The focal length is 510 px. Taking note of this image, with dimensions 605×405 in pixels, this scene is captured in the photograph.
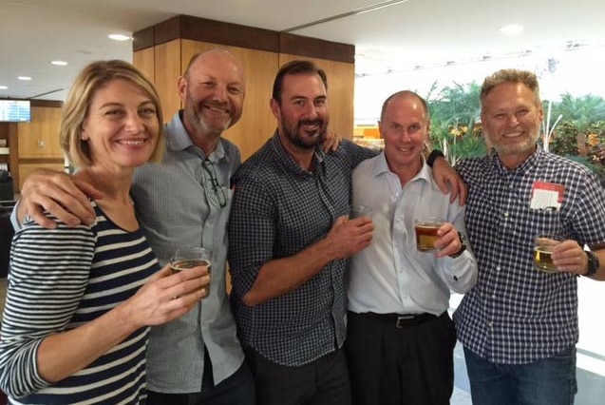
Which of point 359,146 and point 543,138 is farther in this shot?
point 543,138

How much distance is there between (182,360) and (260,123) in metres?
3.37

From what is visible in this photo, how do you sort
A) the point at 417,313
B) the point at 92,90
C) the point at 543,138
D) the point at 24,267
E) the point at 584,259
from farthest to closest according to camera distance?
the point at 543,138, the point at 417,313, the point at 584,259, the point at 92,90, the point at 24,267

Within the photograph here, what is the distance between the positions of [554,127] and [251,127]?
10.1 feet

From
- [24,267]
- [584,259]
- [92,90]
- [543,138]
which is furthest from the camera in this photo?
[543,138]

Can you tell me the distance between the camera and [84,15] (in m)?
4.41

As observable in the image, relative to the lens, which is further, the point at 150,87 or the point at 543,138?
the point at 543,138

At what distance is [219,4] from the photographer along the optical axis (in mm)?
3906

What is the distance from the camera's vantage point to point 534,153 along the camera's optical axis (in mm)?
2072

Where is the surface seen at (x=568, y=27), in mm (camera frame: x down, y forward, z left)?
(-1585, 4574, -2405)

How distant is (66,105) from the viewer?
1448 mm

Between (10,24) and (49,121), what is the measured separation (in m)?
10.1

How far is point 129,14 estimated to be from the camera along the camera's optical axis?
432cm

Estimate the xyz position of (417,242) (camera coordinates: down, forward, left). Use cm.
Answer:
(15, 192, -44)

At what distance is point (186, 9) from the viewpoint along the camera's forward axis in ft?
13.4

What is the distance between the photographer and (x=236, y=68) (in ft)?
6.77

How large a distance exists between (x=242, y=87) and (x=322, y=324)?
103 cm

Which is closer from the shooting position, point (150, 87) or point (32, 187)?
point (32, 187)

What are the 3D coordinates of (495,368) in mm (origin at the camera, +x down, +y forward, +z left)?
(682, 2080, -793)

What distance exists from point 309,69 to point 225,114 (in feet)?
1.51

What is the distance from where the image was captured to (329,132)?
232 cm

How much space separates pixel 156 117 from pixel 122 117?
0.43 feet

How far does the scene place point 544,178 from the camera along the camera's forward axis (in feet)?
6.59
